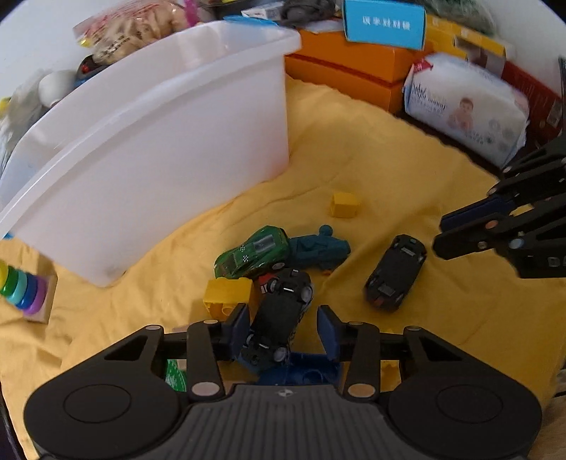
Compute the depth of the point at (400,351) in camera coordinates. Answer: 8.7 cm
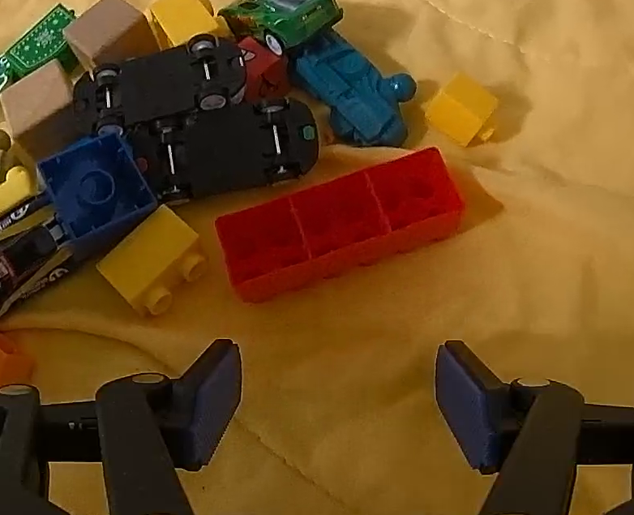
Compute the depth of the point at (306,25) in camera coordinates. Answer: 20.5 cm
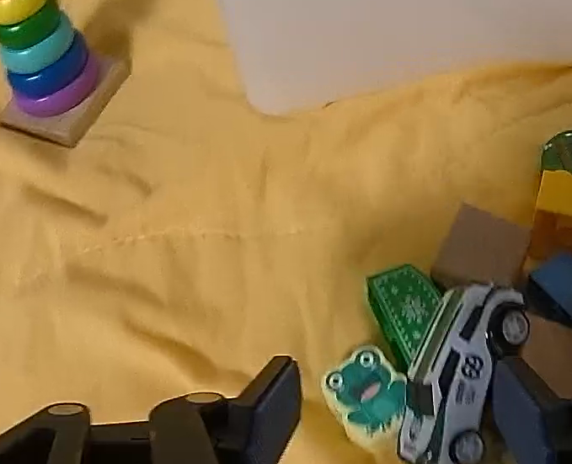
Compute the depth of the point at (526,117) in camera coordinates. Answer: 26.4 cm
